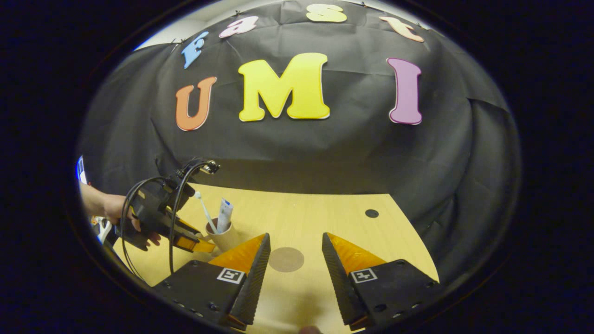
Operator: Could you work out the distance between the spot @ (286, 259) and the cup @ (224, 238)?
Robot: 6.6 in
Operator: How far from the camera would you say point (255, 220) is?
Robot: 18.5 in
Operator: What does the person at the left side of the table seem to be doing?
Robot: They seem to be using a hand-held gripper near a cup that holds a few slim items.
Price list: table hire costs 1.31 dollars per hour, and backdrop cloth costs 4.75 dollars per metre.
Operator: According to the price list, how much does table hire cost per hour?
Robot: Table hire costs 1.31 dollars per hour.
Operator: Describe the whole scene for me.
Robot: A fisheye view shows a light wooden table in front of a black cloth backdrop decorated with colorful letters. A hand at the left is by a black gripper with cables, next to a cup with slim items in it. Two black and orange gripper fingers reach in from the bottom of the view.
Operator: Is the cup @ (224, 238) nearer to the camera than point (351, 165), or the other way round?
Robot: the cup @ (224, 238)
Operator: Give me the range from the camera to the spot @ (286, 259).
Robot: 12.7 in
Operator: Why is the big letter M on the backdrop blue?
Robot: The big letter M is actually yellow, not blue.
